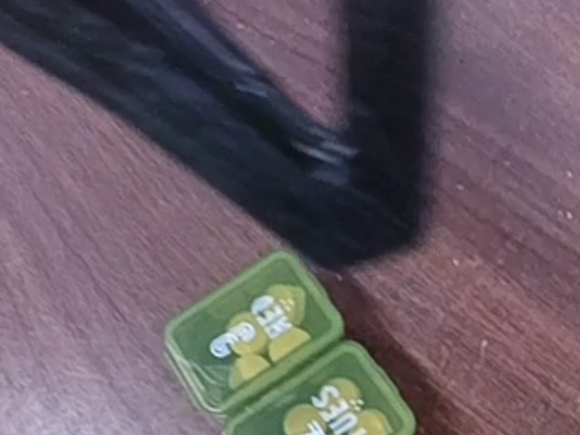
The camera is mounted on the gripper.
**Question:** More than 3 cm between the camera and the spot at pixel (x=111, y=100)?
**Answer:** yes

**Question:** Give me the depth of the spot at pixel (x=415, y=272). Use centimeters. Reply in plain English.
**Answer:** I'd say 18 cm.

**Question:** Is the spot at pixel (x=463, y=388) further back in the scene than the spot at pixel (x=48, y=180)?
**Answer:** no

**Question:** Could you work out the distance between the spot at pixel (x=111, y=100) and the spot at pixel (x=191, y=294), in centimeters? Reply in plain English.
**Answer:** Around 12 cm, point to point.

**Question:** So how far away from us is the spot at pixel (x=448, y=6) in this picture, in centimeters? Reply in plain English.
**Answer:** I'd estimate 22 cm.

